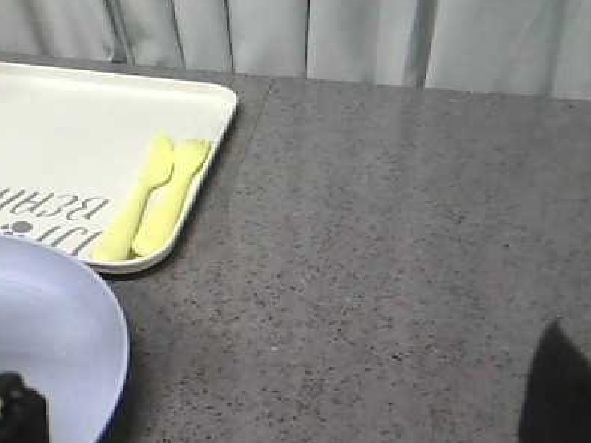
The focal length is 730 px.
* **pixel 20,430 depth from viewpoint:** 10 cm.
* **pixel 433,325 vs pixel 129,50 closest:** Pixel 433,325.
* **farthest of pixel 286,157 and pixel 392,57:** Pixel 392,57.
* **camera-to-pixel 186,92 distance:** 65 cm.
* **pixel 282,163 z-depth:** 57 cm.
